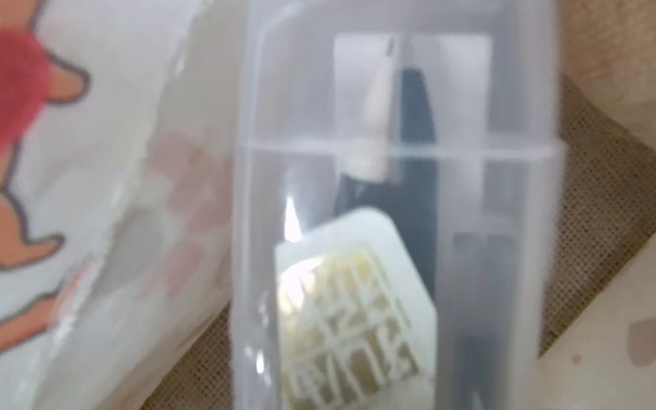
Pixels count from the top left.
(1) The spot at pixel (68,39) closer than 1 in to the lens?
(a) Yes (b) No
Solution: b
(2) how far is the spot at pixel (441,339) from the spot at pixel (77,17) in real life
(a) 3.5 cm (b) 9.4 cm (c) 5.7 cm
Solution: c
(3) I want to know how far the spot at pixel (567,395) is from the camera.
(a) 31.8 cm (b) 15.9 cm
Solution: b
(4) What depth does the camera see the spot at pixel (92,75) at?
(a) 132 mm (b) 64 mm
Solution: b
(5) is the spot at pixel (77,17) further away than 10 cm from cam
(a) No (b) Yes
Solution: a
